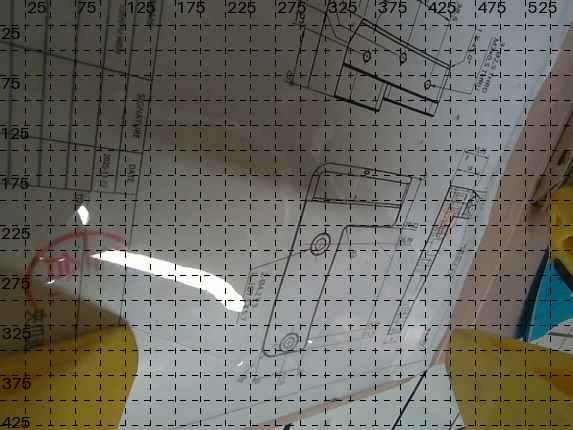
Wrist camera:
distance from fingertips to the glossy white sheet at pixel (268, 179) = 1.8in
